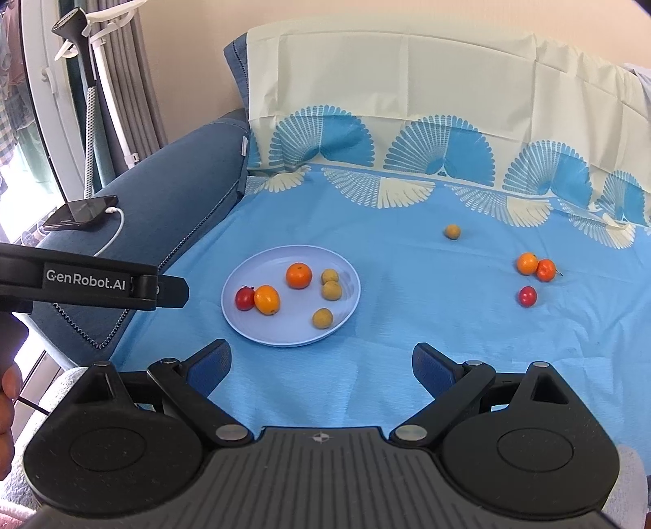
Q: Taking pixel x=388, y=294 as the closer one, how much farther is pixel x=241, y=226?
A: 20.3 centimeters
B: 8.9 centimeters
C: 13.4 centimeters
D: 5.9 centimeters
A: C
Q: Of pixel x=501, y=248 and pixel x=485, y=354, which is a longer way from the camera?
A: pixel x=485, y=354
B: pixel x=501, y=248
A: B
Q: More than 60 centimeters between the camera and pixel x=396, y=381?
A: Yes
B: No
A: B
